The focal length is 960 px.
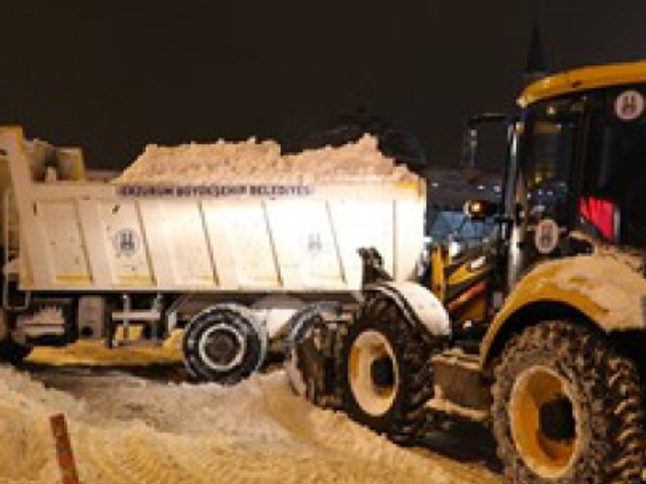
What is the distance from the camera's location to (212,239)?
12.6m

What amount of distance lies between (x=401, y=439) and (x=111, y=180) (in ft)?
21.0

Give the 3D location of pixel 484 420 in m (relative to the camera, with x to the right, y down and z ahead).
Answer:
(1.22, 1.35, 7.16)

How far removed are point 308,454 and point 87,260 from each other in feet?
20.9

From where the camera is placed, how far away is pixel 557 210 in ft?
23.0

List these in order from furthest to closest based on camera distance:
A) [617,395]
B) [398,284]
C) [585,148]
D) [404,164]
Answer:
[404,164] > [398,284] > [585,148] > [617,395]

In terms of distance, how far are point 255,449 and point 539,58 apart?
5562 cm

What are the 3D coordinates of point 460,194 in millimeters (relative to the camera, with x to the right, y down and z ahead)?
(3114, -1067, 21545)

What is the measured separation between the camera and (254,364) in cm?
1232

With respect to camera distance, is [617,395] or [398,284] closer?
[617,395]

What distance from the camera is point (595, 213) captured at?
6715 millimetres

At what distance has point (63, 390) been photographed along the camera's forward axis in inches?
457

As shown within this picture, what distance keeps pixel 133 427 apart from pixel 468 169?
145 inches

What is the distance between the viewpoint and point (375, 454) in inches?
301

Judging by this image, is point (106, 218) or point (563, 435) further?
point (106, 218)

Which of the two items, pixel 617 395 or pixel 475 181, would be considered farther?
pixel 475 181

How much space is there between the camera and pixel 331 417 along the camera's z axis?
878 cm

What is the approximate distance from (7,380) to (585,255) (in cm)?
647

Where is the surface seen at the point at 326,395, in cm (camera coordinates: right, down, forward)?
(3, 149, 926)

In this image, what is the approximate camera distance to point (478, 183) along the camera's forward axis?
1050 cm

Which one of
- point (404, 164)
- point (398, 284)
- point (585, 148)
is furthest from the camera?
point (404, 164)

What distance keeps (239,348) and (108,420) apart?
3.37 metres

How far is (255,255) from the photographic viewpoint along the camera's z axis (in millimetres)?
12495
